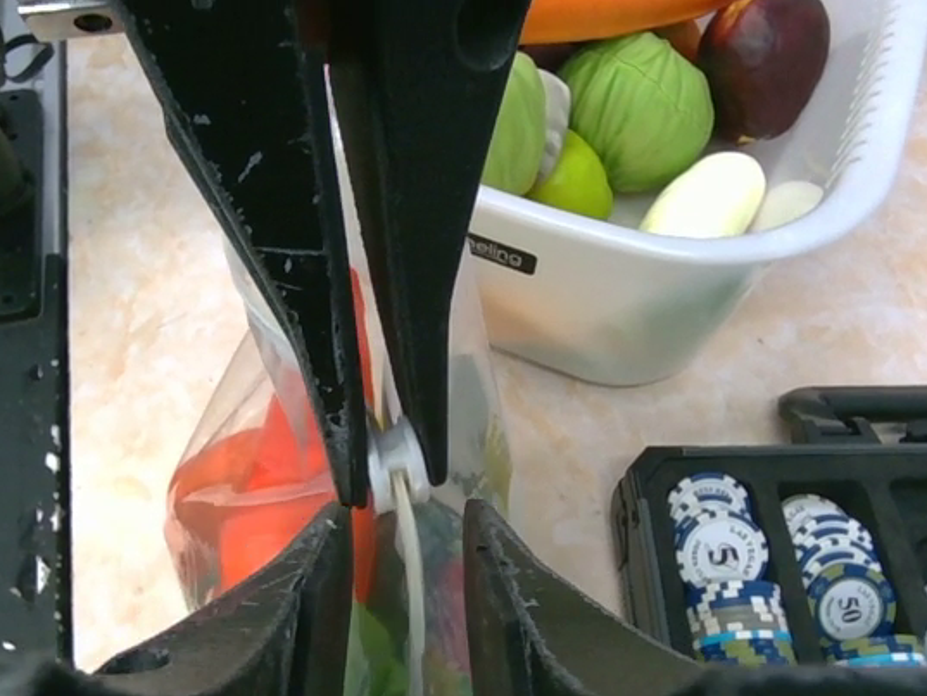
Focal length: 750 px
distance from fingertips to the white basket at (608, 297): 21.7cm
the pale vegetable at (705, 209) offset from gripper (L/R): 16.0cm to the right
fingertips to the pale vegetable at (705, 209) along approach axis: 27.7cm
